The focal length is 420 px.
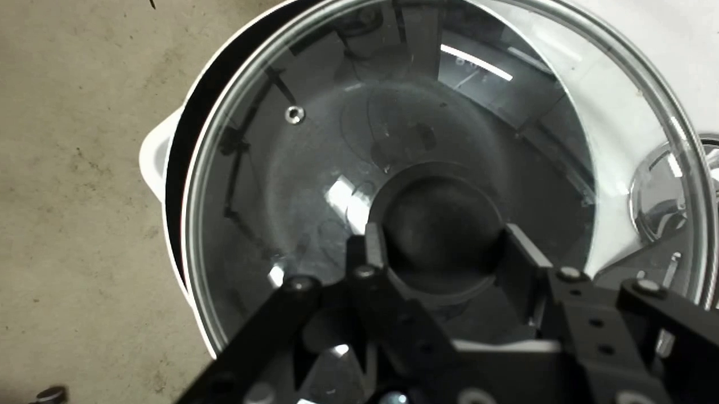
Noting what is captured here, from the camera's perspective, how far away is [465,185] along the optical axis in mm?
162

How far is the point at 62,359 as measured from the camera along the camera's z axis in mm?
1226

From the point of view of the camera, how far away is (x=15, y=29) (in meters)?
1.140

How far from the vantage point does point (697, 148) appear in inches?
7.52

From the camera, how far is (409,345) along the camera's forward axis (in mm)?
89

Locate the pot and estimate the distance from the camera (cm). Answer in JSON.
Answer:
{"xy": [215, 77], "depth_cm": 23.2}

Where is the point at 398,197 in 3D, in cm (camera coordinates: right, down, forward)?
(1.5, -0.2, 16.3)

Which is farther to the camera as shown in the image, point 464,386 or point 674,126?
point 674,126

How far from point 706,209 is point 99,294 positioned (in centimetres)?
137.3

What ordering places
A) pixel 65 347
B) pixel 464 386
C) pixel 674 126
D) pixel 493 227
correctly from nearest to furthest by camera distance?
1. pixel 464 386
2. pixel 493 227
3. pixel 674 126
4. pixel 65 347

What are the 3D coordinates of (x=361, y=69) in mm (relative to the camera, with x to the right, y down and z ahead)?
(1, -70, 219)

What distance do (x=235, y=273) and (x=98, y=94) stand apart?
1157 millimetres

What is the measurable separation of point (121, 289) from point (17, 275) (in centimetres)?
32.1

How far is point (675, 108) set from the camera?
193 millimetres

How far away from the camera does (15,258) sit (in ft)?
3.974

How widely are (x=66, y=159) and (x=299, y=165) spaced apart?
4.018 ft

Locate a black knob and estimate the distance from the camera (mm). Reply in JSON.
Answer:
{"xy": [440, 219], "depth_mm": 159}

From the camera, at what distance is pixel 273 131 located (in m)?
0.224

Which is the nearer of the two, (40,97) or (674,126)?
(674,126)
